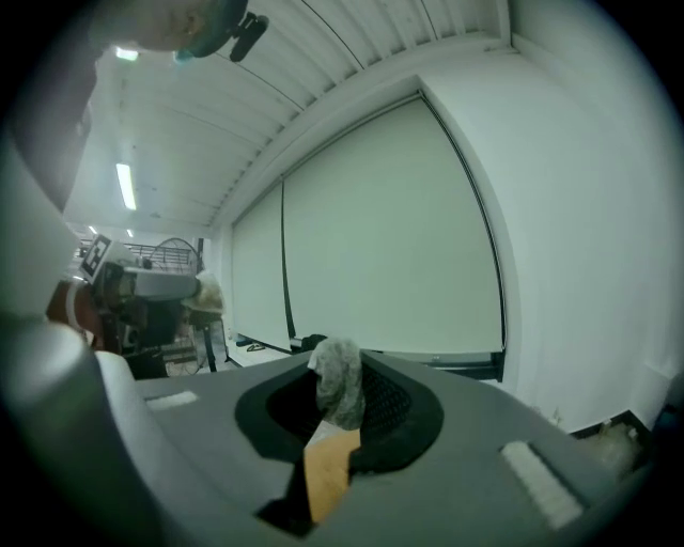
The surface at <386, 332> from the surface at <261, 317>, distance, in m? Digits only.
1.678
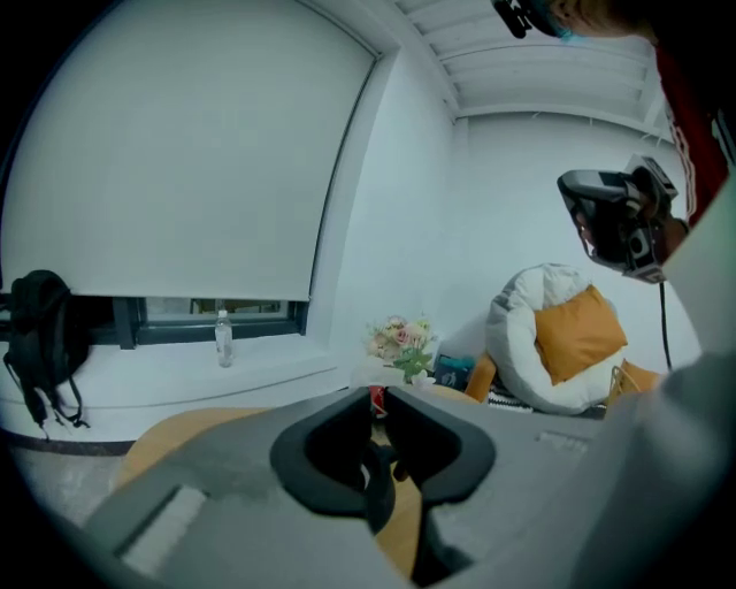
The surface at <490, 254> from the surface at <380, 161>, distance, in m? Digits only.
1.098
